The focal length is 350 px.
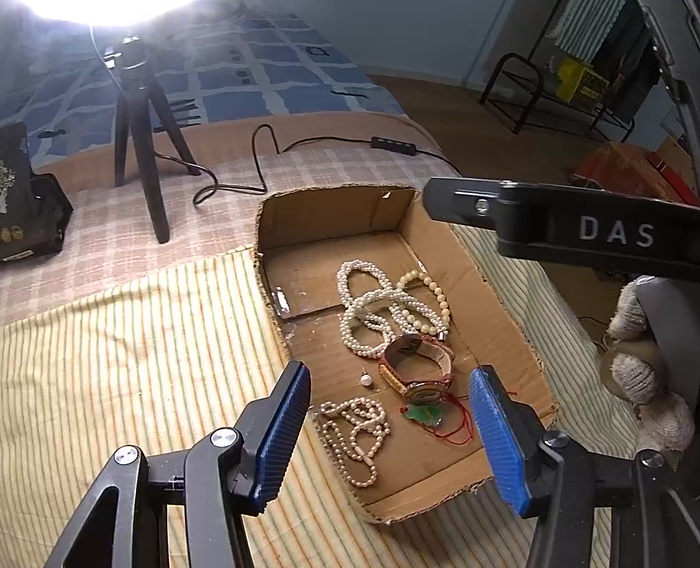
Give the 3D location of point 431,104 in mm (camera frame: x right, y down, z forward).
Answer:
(387, -899, 1536)

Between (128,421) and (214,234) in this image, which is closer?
(128,421)

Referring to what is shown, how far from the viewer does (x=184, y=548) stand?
0.552ft

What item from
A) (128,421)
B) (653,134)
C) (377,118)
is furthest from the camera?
(653,134)

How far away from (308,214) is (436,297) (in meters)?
0.147

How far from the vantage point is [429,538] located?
20.4 cm

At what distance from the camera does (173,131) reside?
32.2 centimetres

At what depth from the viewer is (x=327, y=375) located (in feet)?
0.885

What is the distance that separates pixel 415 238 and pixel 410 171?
162 mm

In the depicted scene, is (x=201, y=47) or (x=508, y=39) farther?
(x=508, y=39)

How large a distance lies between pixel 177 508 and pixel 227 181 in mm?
343

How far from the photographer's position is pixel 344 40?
55.42 inches

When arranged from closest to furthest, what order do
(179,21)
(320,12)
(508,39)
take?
(179,21)
(320,12)
(508,39)

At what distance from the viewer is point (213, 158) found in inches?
16.04

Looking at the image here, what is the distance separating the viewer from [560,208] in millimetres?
85

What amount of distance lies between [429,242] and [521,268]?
139 mm

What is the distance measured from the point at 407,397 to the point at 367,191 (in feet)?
0.634

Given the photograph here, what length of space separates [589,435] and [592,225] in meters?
0.319

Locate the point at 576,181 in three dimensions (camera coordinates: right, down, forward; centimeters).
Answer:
(108.6, -50.5, 137.6)

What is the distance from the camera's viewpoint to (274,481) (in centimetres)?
7.7

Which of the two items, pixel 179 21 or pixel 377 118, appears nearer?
pixel 377 118

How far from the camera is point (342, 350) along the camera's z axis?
0.286 metres

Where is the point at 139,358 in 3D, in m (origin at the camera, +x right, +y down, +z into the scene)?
(-0.175, 0.061, 0.246)
